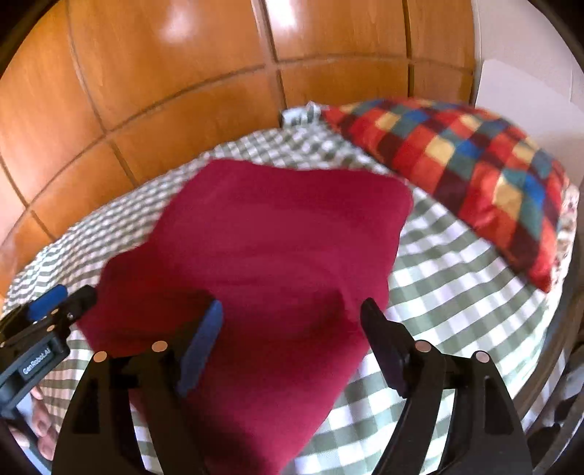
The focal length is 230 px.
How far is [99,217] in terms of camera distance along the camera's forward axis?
13.43 inches

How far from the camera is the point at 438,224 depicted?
8.68 inches

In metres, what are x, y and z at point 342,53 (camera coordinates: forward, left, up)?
(0.331, -0.105, 0.390)

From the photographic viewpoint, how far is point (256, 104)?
37.9 centimetres

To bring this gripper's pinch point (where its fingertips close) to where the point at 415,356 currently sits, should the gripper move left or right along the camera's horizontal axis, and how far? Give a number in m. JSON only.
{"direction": "right", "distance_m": 0.047}

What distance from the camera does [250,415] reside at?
3.59 inches

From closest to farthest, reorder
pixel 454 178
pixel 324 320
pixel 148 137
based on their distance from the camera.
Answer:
pixel 324 320 < pixel 454 178 < pixel 148 137

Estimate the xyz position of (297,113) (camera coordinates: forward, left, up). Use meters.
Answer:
(0.413, -0.013, 0.272)

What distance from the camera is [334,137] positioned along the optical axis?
14.06 inches

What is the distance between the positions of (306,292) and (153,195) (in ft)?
1.13

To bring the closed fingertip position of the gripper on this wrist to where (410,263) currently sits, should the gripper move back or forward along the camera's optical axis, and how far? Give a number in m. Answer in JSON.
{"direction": "forward", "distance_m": 0.070}

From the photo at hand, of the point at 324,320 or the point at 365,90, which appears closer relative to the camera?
the point at 324,320

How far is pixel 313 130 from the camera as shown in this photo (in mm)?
386

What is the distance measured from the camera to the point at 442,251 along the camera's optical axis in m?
0.20

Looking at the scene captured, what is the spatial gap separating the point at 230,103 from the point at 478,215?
440 millimetres

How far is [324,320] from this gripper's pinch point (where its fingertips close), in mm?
21

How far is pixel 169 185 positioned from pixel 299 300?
1.093ft

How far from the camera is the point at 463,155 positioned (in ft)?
0.73

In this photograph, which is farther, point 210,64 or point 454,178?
point 210,64

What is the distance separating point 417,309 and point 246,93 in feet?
1.43

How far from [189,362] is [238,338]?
50 millimetres

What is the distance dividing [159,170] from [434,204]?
0.49 meters

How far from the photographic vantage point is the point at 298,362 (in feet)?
0.37

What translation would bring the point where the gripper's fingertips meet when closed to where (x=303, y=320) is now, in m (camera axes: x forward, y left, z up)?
(0.003, -0.007, -0.009)

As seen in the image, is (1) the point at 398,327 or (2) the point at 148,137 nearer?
(1) the point at 398,327

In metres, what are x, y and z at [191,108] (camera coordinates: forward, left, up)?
(0.341, 0.188, 0.256)

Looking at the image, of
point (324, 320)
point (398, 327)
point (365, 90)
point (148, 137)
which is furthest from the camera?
point (365, 90)
